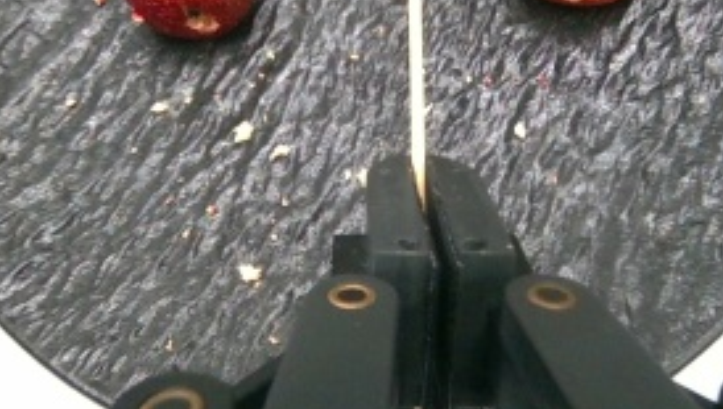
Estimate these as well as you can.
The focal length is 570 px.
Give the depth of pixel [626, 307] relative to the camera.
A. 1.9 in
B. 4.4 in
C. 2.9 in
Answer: B.
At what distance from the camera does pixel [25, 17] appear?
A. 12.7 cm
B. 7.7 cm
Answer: A.
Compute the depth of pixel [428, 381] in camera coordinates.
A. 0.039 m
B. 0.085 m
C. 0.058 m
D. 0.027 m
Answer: B.
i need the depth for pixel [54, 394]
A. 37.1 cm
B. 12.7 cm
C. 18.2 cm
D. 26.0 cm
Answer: B.
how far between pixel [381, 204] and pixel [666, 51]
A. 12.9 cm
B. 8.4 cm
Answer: B.
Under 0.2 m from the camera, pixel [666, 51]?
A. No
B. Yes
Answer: B.
